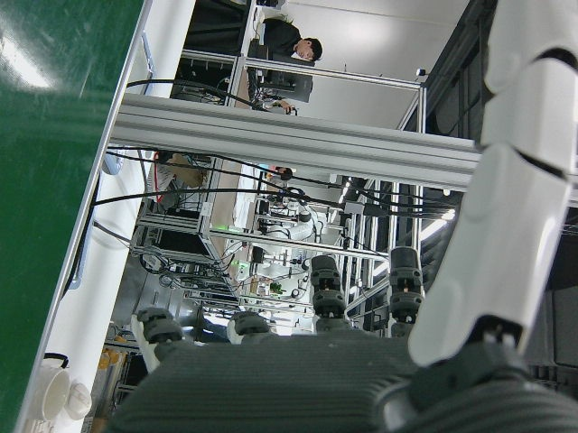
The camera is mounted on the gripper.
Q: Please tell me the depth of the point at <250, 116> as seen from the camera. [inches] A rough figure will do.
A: 21 in
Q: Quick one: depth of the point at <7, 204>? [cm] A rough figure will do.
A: 24 cm
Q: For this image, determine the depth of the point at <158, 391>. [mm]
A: 85 mm
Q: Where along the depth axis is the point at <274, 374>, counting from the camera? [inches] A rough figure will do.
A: 4 in
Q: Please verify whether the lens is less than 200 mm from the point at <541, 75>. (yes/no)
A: Yes
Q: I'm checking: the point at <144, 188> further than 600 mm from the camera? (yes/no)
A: Yes
